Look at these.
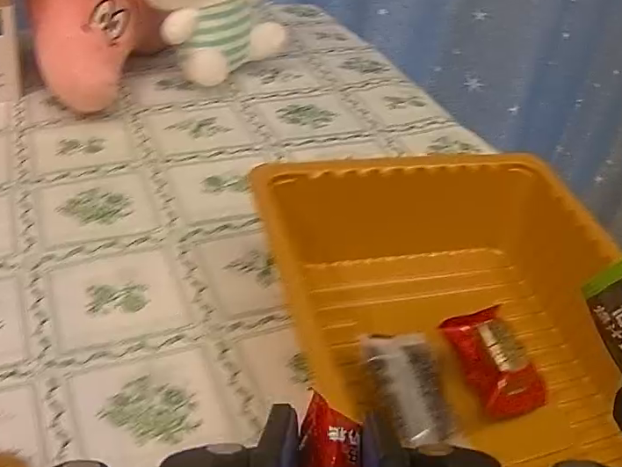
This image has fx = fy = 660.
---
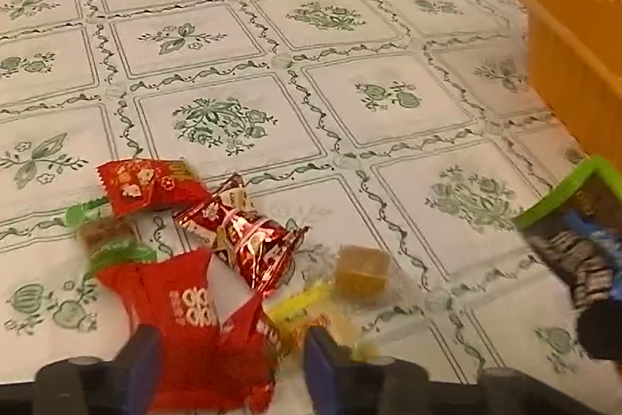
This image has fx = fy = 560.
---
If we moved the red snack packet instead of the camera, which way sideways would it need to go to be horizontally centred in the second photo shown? Right.
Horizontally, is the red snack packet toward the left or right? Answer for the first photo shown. Right.
